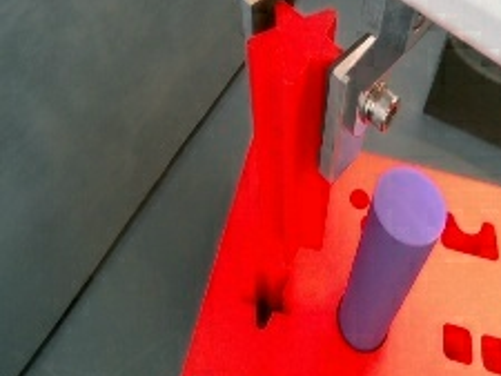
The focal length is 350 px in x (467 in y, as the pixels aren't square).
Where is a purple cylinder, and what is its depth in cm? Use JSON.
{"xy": [388, 259], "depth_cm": 15.6}
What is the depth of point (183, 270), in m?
0.305
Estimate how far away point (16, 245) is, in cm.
26.2
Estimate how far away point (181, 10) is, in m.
0.369
